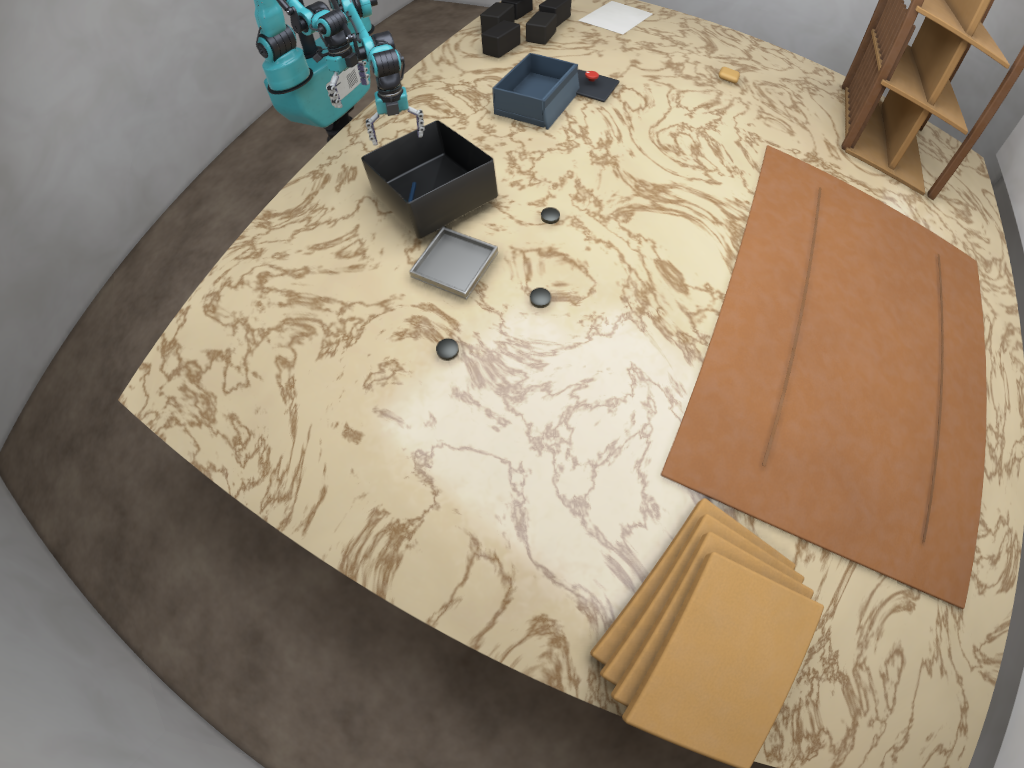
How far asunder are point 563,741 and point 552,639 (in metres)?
0.840

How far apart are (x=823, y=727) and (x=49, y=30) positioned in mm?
3846

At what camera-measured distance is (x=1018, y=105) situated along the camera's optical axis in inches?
72.34

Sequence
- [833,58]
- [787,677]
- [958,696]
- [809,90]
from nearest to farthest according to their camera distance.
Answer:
[787,677] → [958,696] → [809,90] → [833,58]

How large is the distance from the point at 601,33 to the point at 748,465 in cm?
200.4

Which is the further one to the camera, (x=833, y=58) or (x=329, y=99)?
(x=833, y=58)

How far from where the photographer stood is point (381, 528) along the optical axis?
3.568ft

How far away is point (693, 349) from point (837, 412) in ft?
1.425

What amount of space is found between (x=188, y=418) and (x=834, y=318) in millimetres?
1844

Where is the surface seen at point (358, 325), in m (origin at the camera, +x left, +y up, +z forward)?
(0.406, 0.155, 1.309)

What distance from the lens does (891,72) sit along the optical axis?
1249 millimetres

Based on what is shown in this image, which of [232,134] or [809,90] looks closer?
[809,90]

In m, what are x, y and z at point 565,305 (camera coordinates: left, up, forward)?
(-0.139, 0.204, 1.319)

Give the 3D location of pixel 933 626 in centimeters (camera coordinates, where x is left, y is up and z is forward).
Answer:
(-109.9, -63.2, 91.1)

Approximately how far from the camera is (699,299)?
52.05 inches

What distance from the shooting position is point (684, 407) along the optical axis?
3.912ft

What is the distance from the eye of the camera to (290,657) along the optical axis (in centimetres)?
157.9

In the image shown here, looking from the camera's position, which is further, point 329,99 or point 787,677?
point 329,99

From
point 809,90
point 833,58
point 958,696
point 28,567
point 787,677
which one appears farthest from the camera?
point 833,58

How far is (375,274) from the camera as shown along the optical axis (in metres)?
1.378

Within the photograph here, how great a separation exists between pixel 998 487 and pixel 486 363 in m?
1.609

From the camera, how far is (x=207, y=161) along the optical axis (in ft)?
8.863

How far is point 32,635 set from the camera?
107.0 centimetres
